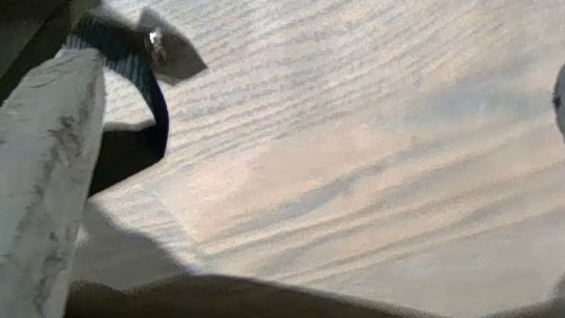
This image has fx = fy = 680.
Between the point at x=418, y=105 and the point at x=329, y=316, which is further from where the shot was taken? the point at x=329, y=316
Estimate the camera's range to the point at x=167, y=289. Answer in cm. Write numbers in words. forty-nine centimetres
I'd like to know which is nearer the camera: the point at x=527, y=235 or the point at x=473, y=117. the point at x=473, y=117
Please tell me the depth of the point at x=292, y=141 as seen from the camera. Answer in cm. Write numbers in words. thirty-nine centimetres
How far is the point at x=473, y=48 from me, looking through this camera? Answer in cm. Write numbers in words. thirty-four centimetres
